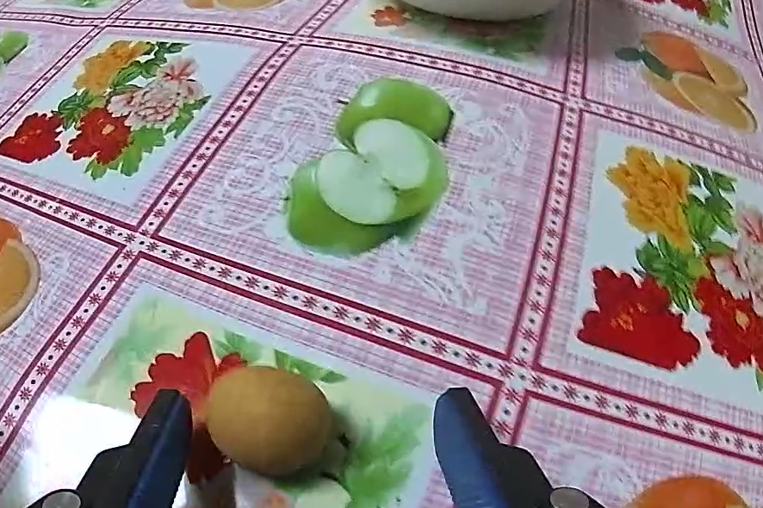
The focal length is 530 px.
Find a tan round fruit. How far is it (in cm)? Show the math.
Location: (267, 415)
Edges: (209, 395), (325, 443)
Size in the image = sqrt((325 - 209)^2 + (443 - 395)^2) = 126 px
True size: about 2.9 cm
Depth = focal length * true size / size in the image = 530 * 2.9 / 126 = 12.2 cm
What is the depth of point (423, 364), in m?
0.134
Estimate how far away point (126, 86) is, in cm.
22.4
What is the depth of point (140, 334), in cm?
14.8
